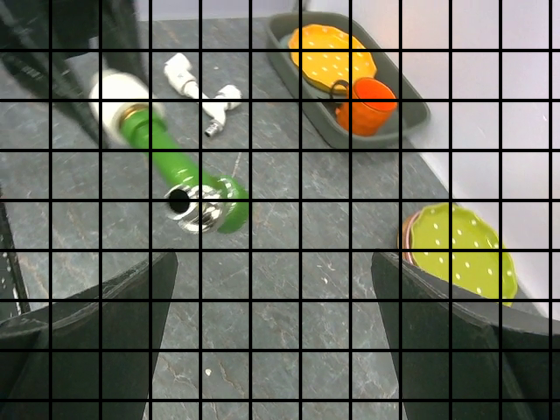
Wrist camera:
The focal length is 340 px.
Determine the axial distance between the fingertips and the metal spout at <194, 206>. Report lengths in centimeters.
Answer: 2.2
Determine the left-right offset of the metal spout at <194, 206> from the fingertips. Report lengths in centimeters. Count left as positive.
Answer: 3.6
